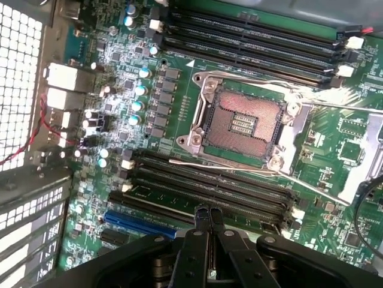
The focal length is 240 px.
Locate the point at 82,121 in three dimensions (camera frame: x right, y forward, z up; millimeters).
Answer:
(-102, 219, 23)

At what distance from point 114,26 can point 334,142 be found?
21.1cm

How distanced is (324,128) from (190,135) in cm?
11.2

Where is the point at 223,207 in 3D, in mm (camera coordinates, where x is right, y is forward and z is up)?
(30, 211, -54)

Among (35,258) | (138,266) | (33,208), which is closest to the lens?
(138,266)

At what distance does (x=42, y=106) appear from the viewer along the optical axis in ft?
0.622

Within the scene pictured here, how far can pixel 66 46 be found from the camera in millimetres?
197

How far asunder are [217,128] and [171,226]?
4.06 inches

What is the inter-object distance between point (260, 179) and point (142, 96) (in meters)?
0.127

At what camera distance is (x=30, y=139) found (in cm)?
18.9

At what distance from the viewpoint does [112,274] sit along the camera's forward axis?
8.1 centimetres

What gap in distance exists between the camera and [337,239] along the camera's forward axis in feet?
0.671

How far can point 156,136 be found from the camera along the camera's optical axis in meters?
0.205

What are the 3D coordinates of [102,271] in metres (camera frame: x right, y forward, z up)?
(-0.030, 0.079, -0.042)

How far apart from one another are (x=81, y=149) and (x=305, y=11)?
217 mm

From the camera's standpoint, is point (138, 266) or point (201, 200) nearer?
point (138, 266)

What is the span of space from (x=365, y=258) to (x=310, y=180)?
0.278 ft

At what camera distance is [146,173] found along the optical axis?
21.5 centimetres

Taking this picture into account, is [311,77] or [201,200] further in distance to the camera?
[201,200]

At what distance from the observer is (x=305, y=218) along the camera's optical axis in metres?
0.206

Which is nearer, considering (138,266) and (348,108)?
(138,266)

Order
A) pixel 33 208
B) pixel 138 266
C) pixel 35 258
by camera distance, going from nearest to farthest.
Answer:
pixel 138 266 < pixel 33 208 < pixel 35 258

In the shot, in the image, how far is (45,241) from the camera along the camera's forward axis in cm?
21.6
